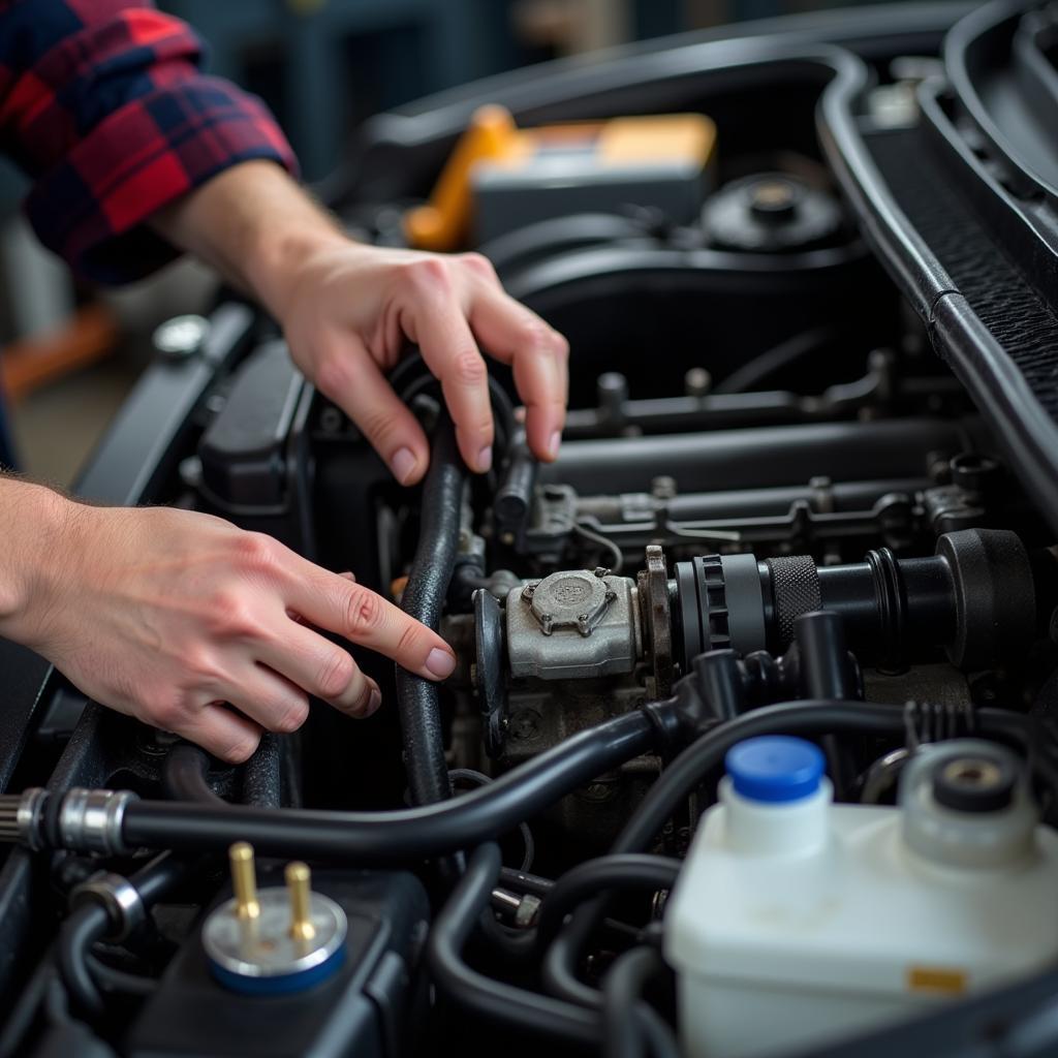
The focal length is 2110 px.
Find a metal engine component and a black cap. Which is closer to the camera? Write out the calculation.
Metal engine component: at (573, 625), depth ≈ 118.6 cm
Black cap: at (974, 783), depth ≈ 93.5 cm
Compare the depths: 93.5 < 118.6
Closer to the camera: black cap
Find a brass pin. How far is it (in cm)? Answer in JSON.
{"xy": [300, 901], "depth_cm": 96.7}
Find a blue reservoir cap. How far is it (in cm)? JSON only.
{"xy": [775, 768], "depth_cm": 94.4}
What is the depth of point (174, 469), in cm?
159.9
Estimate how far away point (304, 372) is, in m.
1.498
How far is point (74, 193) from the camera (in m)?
1.749
